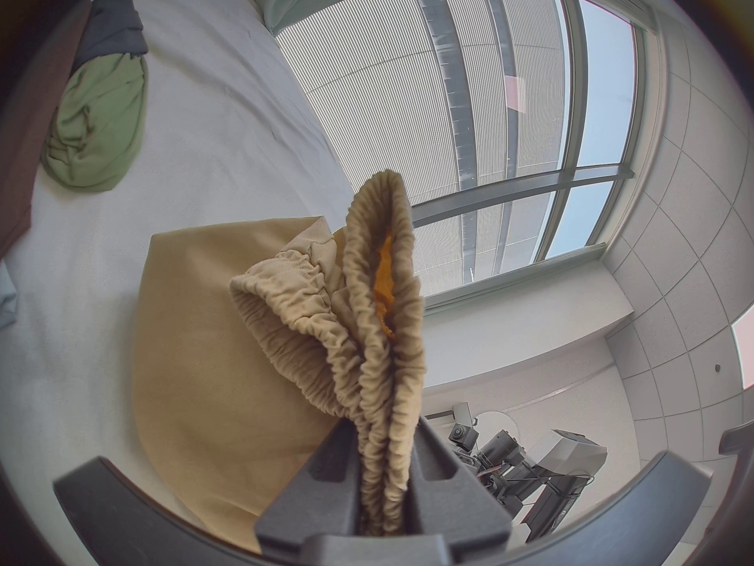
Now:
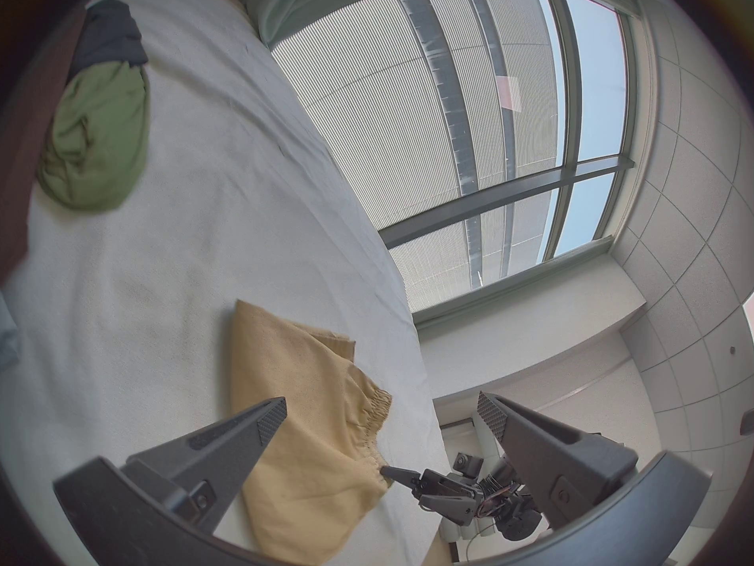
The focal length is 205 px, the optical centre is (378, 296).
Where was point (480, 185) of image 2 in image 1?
[479, 182]
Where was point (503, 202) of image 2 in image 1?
[500, 200]
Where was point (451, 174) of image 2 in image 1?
[451, 169]
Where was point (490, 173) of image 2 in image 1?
[490, 171]
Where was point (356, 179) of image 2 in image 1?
[353, 166]
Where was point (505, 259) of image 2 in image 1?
[498, 258]
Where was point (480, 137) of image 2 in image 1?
[482, 134]
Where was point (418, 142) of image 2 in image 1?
[419, 134]
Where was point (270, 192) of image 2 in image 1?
[259, 176]
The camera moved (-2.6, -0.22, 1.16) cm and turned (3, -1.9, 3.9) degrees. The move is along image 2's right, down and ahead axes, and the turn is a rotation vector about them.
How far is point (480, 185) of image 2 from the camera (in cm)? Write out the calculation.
In image 1: (479, 182)
Lens distortion: too large to triangulate
Depth: about 124.4 cm
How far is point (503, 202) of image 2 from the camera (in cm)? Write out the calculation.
In image 1: (500, 200)
Lens distortion: too large to triangulate
Depth: about 121.3 cm
